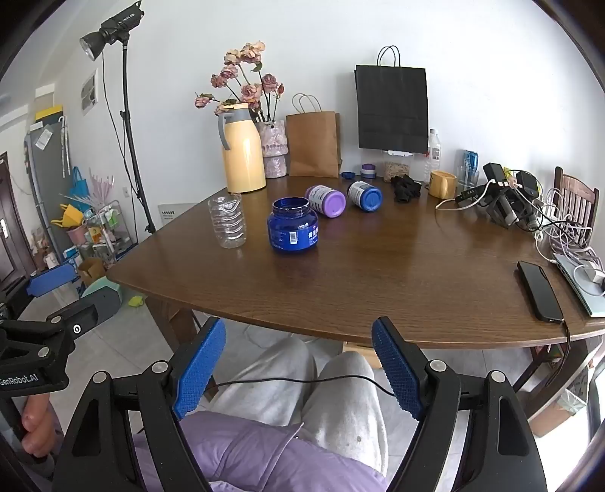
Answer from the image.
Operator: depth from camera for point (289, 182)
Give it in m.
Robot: 0.819
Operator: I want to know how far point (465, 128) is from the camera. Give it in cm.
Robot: 63.1
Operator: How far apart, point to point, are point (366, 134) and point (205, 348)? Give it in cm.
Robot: 82.2
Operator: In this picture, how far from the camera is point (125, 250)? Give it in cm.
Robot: 147.7
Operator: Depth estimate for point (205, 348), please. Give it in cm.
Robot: 8.7
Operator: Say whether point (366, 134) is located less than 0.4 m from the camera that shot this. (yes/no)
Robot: no
